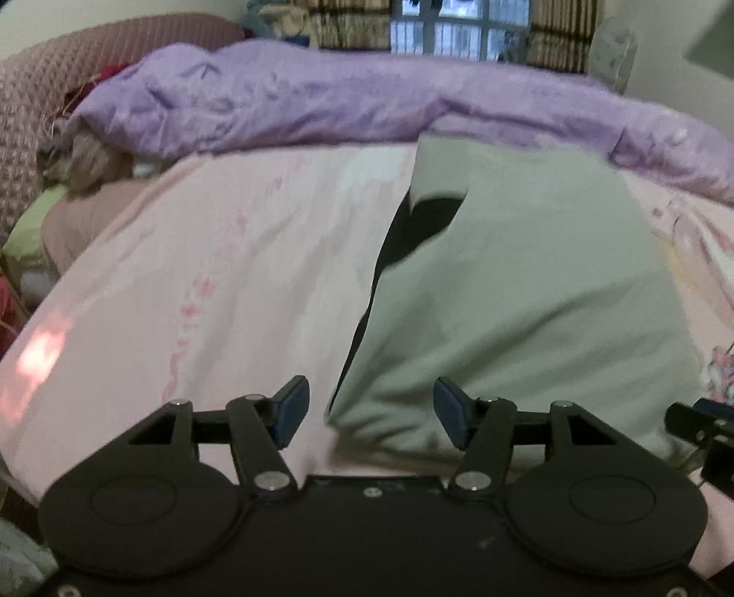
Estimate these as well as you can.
Tell me the distance from the viewpoint to pixel (88, 332). (Unit: cm) Roughly is fine.
about 28cm

Assess if pixel (280, 84) is at a larger distance from the camera than the grey garment at (518, 295).
yes

For this image, determine the depth of pixel (152, 497). (Unit: cm) Roughly is fine.
about 5cm

Give the depth of pixel (277, 51) relative to the camera. (Unit: cm) Roughly is fine.
about 125cm

Depth to pixel (292, 30), please. (Unit: cm) Roughly is fine.
about 181cm

Which one is deeper in the image, pixel (237, 33) or pixel (305, 317)?
pixel (237, 33)

